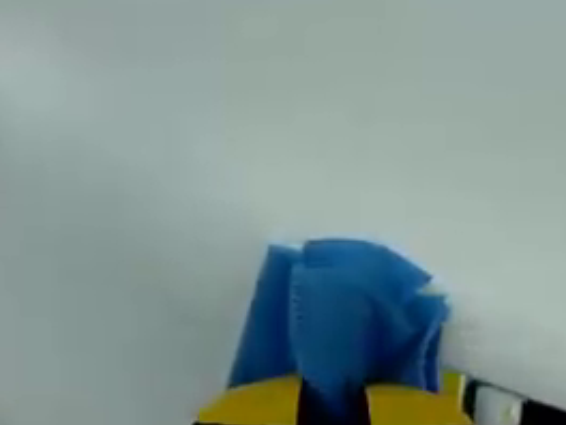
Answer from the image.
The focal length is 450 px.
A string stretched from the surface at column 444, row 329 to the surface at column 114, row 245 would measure 0.13 m.
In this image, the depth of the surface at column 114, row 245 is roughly 0.18 m.
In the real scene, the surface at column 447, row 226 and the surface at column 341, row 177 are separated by 0.04 m, point to point.
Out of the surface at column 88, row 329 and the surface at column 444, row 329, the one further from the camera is the surface at column 88, row 329.
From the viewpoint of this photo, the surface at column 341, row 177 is 0.15 m away.
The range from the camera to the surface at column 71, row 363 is 0.18 m.
